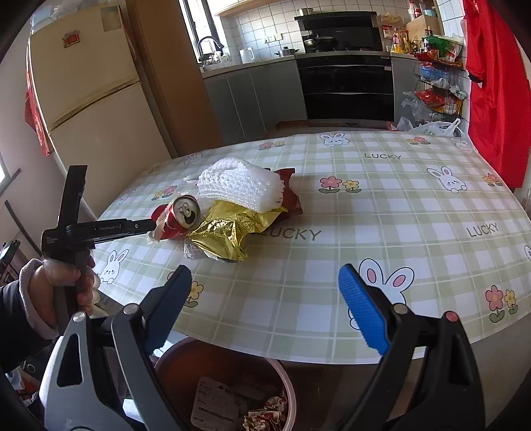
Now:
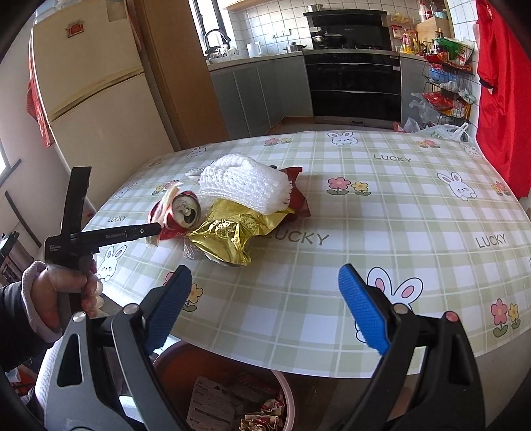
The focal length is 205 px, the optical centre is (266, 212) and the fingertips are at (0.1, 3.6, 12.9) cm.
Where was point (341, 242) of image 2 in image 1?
[333, 237]
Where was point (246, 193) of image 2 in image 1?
[241, 192]
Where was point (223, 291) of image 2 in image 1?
[223, 287]
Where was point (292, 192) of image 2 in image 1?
[285, 191]
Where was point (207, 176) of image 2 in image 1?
[205, 178]
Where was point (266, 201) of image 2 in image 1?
[260, 199]
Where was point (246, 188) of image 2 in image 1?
[241, 188]
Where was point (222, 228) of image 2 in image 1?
[219, 227]
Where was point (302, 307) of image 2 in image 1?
[297, 298]
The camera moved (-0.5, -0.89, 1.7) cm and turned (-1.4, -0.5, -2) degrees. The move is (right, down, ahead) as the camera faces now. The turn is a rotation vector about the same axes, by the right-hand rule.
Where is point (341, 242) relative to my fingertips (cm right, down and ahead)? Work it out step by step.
Match in image 1: (333, 237)
Lens distortion: small
Corrected for the turn = (333, 237) rotated by (1.4, 0.5, 2) degrees = (334, 234)
Shift in y = 234 - 242 = -8 px, too small to triangulate
Estimated depth ≈ 25.6 cm
Right of the camera ≈ 10.1 cm
Down from the camera ≈ 3.9 cm
From the fingertips = (right, down, depth) - fingertips = (10.1, 3.9, 25.6) - (0.1, 3.6, 12.9) = (10.0, 0.3, 12.7) cm
Between the fingers? no
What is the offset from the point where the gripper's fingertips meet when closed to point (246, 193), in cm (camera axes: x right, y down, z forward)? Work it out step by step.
Match in image 1: (241, 192)
Lens distortion: small
Corrected for the turn = (241, 192) rotated by (1.4, 0.5, 2) degrees = (244, 186)
Shift in y = 186 - 193 = -7 px, too small to triangulate
Estimated depth ≈ 23.1 cm
Right of the camera = (x - centre x) × depth / focal length = (246 - 266) × 23.1 / 205 = -2.3 cm
Down from the camera = (y - centre y) × depth / focal length = (193 - 212) × 23.1 / 205 = -2.1 cm
From the fingertips = (right, down, depth) - fingertips = (-2.3, -2.1, 23.1) - (0.1, 3.6, 12.9) = (-2.4, -5.7, 10.2) cm
Between the fingers? no
